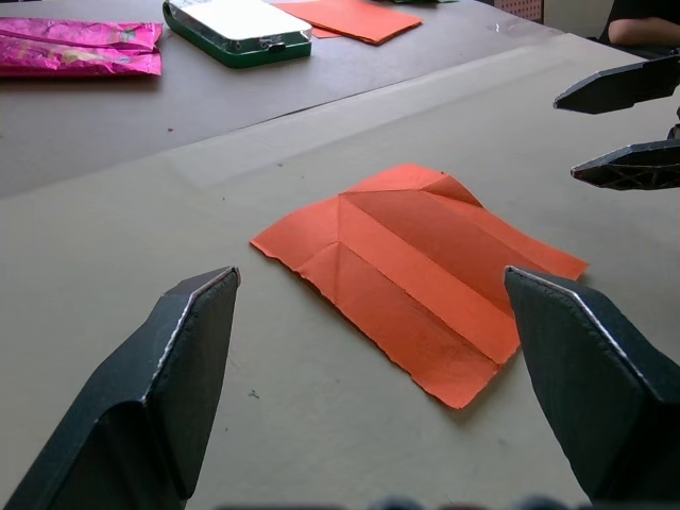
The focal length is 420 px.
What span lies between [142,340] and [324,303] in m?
0.151

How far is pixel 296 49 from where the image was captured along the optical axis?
44.1 centimetres

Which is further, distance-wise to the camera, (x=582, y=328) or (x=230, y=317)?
(x=230, y=317)

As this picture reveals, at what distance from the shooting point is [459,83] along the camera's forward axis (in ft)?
1.446

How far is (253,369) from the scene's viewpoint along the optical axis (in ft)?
0.603

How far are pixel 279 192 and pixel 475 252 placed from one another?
128 mm

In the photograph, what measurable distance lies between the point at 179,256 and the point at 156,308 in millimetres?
160

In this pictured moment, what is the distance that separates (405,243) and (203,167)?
0.148 m

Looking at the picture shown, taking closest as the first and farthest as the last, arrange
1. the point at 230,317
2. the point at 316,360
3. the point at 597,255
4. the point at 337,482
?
the point at 230,317
the point at 337,482
the point at 316,360
the point at 597,255

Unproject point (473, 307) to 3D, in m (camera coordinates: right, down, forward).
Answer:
(0.070, 0.029, 0.221)

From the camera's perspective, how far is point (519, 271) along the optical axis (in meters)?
0.099

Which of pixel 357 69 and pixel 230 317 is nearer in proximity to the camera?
pixel 230 317

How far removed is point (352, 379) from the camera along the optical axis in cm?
18.6

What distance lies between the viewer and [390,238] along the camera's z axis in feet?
0.830

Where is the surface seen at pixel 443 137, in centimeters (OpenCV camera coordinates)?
(8.6, -9.6, 35.1)

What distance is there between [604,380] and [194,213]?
0.231 meters

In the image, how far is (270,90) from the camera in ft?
1.263

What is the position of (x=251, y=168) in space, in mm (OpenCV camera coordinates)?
(-62, -59, 293)

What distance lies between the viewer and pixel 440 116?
0.380 meters

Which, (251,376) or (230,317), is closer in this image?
(230,317)

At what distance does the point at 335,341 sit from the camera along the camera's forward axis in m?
0.200

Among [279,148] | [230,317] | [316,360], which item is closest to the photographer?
[230,317]

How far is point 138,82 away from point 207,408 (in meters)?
0.377
